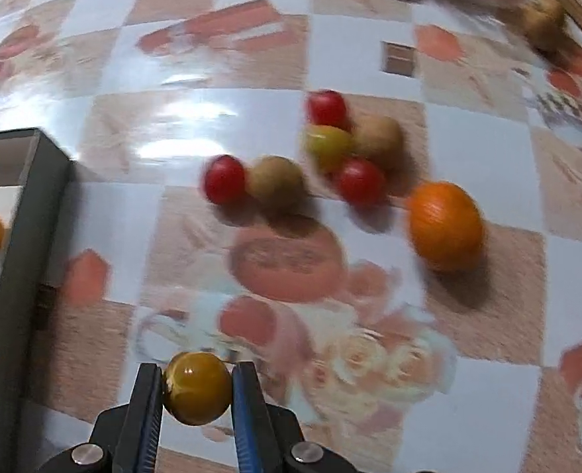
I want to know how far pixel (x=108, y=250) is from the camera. 19.6 cm.
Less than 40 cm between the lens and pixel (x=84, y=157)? Yep.
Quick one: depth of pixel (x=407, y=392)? 16.4 cm.
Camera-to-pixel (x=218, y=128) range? 21.3 cm.
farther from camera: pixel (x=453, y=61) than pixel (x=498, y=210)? Yep.
